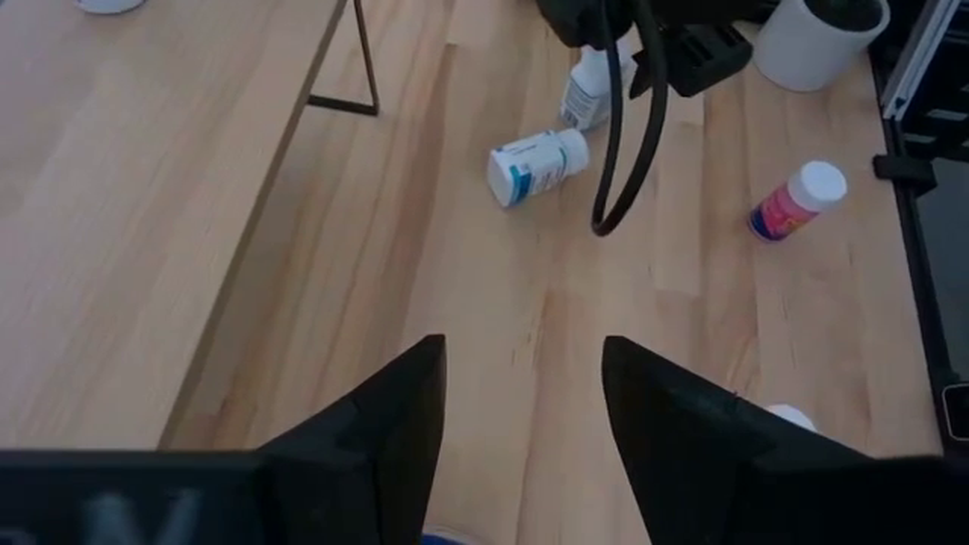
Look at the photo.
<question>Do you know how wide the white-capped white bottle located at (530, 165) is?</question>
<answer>4.8 cm.</answer>
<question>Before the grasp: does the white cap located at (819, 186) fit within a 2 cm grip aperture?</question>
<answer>No.</answer>
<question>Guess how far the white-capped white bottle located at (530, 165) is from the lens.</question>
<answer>40.4 cm.</answer>
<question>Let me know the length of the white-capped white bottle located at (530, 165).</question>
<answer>9.1 cm.</answer>
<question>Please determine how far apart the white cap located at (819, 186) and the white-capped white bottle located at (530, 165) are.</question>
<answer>23.0 cm.</answer>
